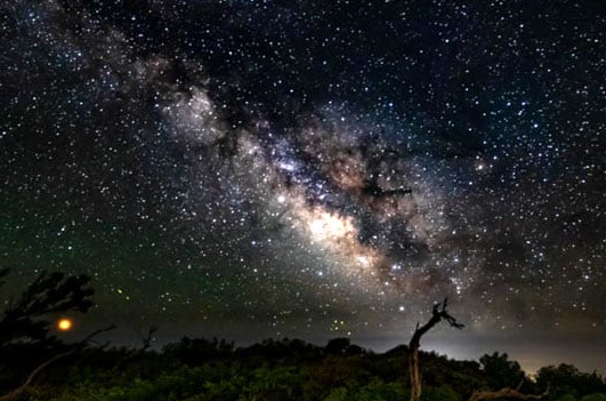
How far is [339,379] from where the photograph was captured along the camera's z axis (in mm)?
13858

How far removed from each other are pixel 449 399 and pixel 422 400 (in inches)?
22.1

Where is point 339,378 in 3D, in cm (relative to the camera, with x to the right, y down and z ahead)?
(93, 467, 1394)

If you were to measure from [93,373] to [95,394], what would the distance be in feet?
13.7

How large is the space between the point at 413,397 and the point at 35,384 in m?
10.5

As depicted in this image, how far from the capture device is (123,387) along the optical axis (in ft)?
41.8

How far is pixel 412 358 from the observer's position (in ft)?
38.0

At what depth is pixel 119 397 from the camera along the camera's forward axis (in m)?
11.7

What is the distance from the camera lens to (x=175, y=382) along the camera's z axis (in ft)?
43.6

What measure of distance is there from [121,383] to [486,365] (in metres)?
10.7

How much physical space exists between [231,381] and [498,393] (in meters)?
6.29

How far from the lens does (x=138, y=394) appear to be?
12037 millimetres

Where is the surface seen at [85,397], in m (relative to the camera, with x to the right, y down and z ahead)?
(-4.96, 4.51, 11.86)

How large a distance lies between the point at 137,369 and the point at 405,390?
8.35 metres

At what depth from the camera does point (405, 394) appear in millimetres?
11562

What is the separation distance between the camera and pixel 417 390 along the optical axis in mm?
11218

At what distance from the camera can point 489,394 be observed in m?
9.90

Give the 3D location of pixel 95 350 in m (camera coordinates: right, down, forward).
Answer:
(-7.69, 5.61, 19.40)
